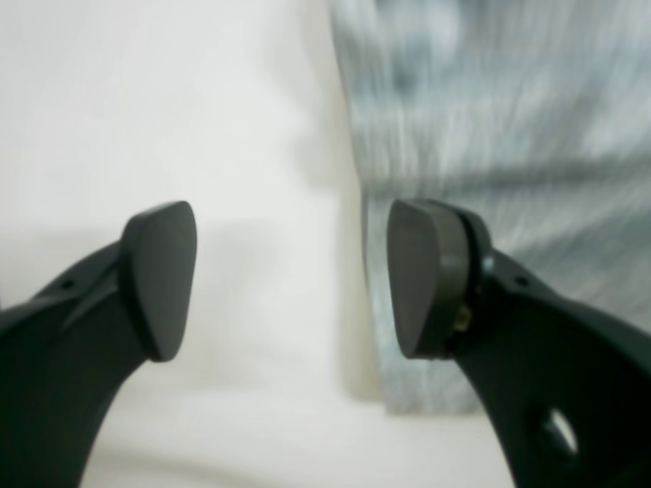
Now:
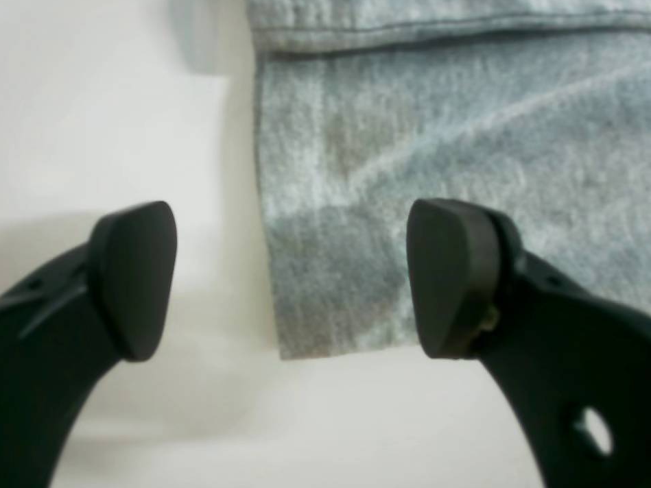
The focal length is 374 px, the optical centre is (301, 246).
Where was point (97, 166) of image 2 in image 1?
[250, 256]
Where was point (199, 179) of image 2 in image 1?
[324, 267]
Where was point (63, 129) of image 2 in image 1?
[226, 230]
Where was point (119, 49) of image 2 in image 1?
[264, 172]
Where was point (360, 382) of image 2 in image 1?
[461, 439]
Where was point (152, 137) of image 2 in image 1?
[289, 235]
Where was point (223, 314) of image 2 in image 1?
[344, 372]
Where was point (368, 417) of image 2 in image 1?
[470, 469]
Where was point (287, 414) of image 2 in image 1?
[398, 457]
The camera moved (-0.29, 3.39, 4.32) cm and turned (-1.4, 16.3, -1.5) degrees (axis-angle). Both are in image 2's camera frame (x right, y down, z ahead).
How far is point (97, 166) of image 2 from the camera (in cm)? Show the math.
Same point in image 1: (250, 256)
Lens distortion: small
Corrected for the turn = (250, 256) rotated by (1.4, -16.3, 1.5) degrees = (134, 244)
Shift in y = 244 - 166 = 78 px
Pixels from centre = 244 - 246 = -2 px
Depth = (focal length * move down - pixels from centre * move ahead) / shift = (374 * 3.39 - (-2) * 4.32) / 78 = (1267.86 - (-8.64)) / 78 = 1276.5 / 78 = 16.4 cm
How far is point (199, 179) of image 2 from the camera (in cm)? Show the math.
Same point in image 1: (324, 267)
Lens distortion: small
Corrected for the turn = (324, 267) rotated by (1.4, -16.3, 1.5) degrees = (216, 257)
Shift in y = 257 - 179 = 78 px
Pixels from centre = 257 - 246 = 11 px
Depth = (focal length * move down - pixels from centre * move ahead) / shift = (374 * 3.39 - 11 * 4.32) / 78 = (1267.86 - 47.52) / 78 = 1220.34 / 78 = 15.6 cm
